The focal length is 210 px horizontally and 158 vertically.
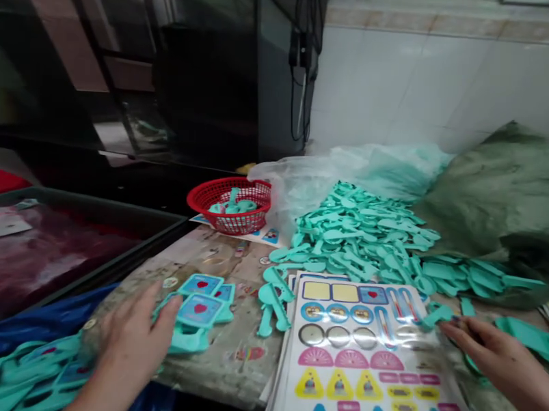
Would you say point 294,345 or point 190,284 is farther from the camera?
point 190,284

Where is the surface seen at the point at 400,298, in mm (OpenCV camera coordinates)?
(222, 218, 342)

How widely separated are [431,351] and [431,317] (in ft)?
0.203

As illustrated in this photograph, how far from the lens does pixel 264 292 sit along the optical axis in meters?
0.377

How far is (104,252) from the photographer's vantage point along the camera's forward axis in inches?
32.78

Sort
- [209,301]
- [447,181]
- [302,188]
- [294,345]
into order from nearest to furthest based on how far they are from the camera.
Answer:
[294,345], [209,301], [302,188], [447,181]

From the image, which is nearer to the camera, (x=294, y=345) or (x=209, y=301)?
(x=294, y=345)

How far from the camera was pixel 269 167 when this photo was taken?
1.603ft

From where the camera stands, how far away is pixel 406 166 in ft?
1.862

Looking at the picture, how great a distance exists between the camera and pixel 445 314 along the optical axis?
31.3cm

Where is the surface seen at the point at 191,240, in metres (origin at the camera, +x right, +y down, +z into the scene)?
(-0.179, 0.105, 0.530)

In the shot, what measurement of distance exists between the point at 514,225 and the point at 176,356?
0.599 metres

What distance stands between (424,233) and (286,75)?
80.3 cm

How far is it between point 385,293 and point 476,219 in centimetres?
28.3

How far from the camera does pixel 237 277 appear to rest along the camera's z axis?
42.6 centimetres

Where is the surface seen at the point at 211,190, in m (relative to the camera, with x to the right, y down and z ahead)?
(-0.142, -0.049, 0.549)

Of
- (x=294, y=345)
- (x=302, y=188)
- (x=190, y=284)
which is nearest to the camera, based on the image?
(x=294, y=345)

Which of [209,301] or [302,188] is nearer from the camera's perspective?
[209,301]

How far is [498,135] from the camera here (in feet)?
2.313

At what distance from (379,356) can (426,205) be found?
0.484m

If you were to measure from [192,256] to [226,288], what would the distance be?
0.134m

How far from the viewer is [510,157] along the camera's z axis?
57.2 cm

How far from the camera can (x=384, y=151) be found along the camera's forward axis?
1.787ft
